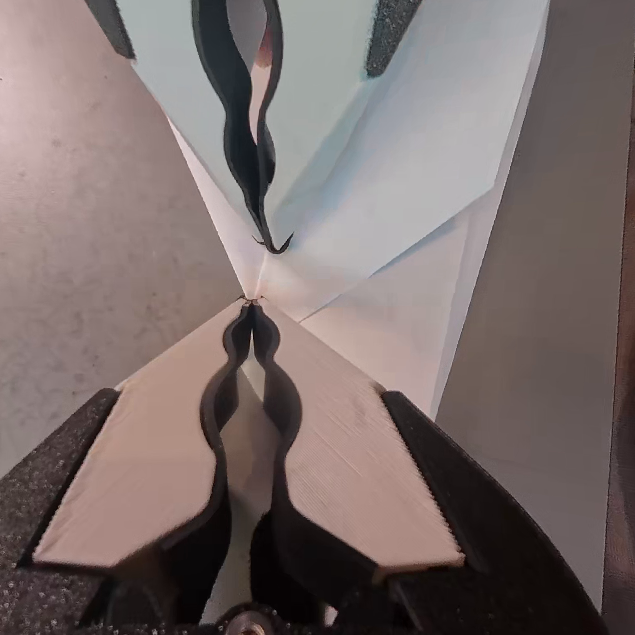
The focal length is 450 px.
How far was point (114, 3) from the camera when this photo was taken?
100 mm

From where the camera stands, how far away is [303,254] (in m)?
0.16

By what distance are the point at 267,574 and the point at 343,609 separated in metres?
0.09

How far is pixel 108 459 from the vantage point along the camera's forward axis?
0.07 m

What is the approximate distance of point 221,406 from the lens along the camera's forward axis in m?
0.10

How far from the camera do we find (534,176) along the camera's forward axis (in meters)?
0.17

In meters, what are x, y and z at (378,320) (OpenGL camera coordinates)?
(0.019, -0.003, -0.156)

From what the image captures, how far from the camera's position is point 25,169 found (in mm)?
159

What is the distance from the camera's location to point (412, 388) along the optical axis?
0.15 metres

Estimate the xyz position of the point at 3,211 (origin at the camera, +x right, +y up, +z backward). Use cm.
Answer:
(-11.7, 3.8, -15.4)

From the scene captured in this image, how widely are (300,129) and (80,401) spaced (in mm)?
109

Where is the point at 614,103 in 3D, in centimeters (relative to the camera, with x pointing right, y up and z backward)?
(10.2, 7.3, -18.2)

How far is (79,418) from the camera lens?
3.24 inches

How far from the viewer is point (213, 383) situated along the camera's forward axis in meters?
0.10
